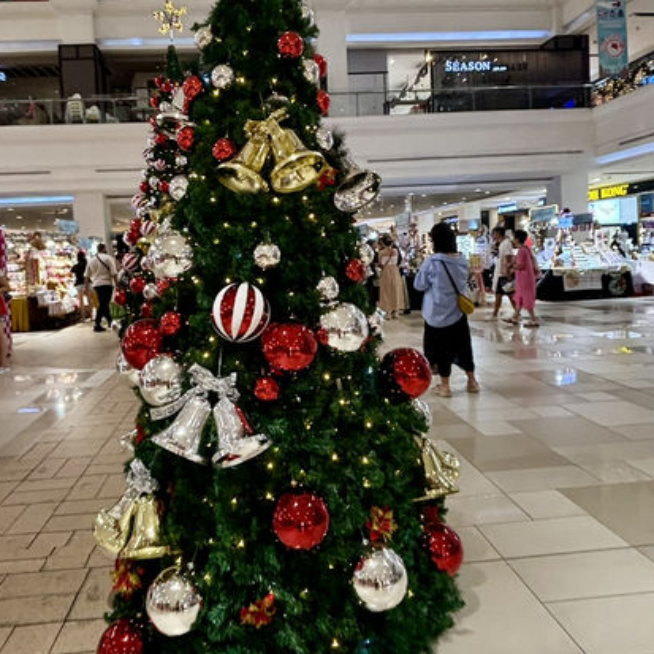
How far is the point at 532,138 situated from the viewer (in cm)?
1670

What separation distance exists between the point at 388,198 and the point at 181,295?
20.9 meters

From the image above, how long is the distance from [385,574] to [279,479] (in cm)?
39

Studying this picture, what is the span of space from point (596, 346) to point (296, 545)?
6.67m

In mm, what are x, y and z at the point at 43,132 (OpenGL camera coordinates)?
(-7503, 5153, -14781)

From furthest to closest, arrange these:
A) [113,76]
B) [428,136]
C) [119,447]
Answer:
[113,76] > [428,136] > [119,447]

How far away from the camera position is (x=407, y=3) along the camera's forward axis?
57.4ft

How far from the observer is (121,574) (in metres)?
1.88

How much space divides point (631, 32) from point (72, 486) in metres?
22.4

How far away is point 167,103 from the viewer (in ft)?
6.29

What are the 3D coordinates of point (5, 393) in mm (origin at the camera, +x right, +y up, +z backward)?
(-3350, -685, -6014)

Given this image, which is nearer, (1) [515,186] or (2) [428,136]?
(2) [428,136]

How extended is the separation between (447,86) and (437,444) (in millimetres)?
16235

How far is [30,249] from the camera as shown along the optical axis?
1342 cm

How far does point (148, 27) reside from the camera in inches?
645

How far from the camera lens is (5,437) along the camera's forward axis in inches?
175

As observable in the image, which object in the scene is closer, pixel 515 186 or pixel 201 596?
pixel 201 596

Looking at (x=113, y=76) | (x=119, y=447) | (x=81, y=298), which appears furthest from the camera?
(x=113, y=76)

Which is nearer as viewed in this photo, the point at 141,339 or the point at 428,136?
the point at 141,339

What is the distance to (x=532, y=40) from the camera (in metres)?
18.7

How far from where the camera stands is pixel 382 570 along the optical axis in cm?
173

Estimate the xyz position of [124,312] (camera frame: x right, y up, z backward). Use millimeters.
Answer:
(-1347, 99, -3843)

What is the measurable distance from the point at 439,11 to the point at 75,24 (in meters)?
10.9
